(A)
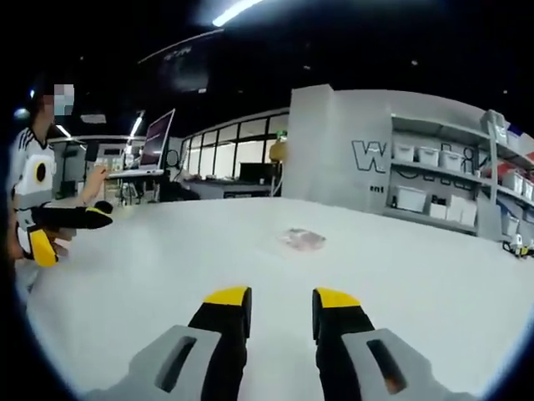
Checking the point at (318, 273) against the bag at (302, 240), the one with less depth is the point at (318, 273).
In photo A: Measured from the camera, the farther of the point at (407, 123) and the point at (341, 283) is the point at (407, 123).
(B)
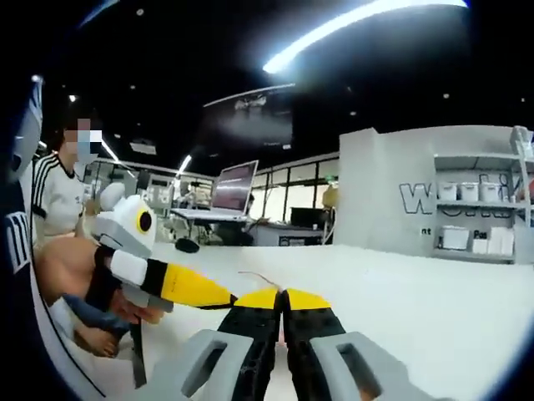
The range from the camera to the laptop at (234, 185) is 0.811 m.
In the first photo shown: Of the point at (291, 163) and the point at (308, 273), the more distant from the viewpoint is the point at (291, 163).
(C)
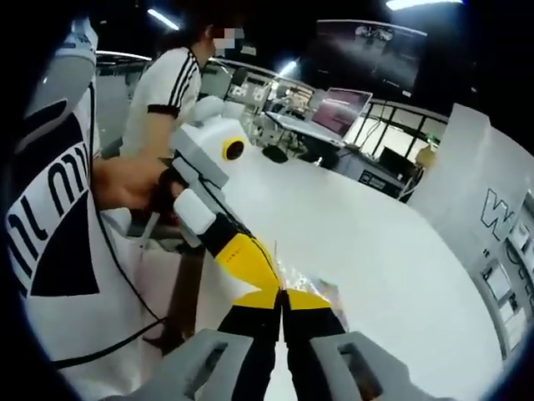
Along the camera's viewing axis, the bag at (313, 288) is 0.199 m out.
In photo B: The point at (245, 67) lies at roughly 1.749 m from the camera.
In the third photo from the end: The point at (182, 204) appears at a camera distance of 0.639 m.
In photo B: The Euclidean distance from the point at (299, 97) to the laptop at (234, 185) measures 2.336 m.
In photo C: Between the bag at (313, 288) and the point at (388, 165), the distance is 3.976 m.
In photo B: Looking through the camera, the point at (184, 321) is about 0.170 m away.
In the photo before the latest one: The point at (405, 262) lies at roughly 0.652 m from the camera.
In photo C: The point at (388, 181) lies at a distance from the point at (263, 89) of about 4.752 m.
